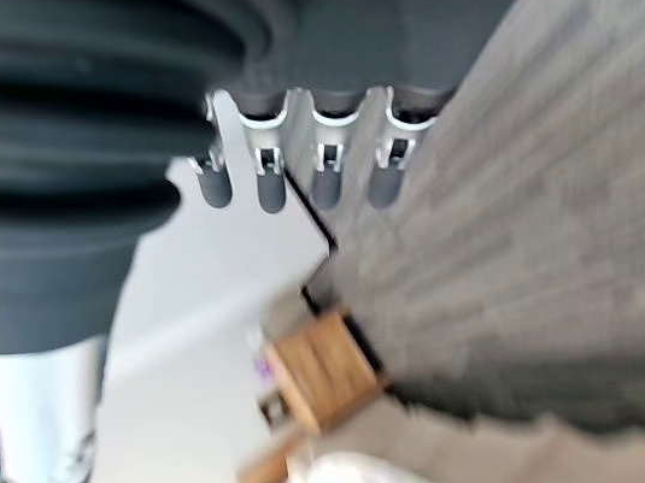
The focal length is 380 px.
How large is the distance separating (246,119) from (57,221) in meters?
0.093

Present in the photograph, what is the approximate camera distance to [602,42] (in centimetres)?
59.4

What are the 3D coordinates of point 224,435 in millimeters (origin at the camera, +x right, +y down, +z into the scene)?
(-393, 787, 1456)

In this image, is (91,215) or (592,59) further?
(592,59)

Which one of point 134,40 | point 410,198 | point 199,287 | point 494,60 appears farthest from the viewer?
point 199,287

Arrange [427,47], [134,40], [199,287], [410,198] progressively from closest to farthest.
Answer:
[134,40], [427,47], [410,198], [199,287]

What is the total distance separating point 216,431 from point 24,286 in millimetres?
1624

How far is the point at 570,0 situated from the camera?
0.601 meters

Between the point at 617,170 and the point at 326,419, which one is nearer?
the point at 617,170

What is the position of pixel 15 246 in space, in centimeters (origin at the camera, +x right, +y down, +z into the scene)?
(-5.2, 0.1, 6.0)

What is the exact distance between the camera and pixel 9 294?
66mm

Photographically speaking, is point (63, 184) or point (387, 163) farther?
point (387, 163)

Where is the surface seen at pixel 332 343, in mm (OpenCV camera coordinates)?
(37, 396, 1452)

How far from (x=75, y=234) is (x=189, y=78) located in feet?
0.112

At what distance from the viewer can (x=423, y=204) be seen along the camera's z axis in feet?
3.260

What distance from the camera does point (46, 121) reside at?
53mm

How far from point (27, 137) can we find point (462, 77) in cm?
10.4

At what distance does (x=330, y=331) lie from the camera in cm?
146.9

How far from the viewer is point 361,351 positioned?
148.0 centimetres

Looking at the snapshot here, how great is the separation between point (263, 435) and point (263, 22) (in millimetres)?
1671

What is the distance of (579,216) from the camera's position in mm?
724

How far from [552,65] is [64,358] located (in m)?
0.765

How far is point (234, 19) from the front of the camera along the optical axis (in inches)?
2.62
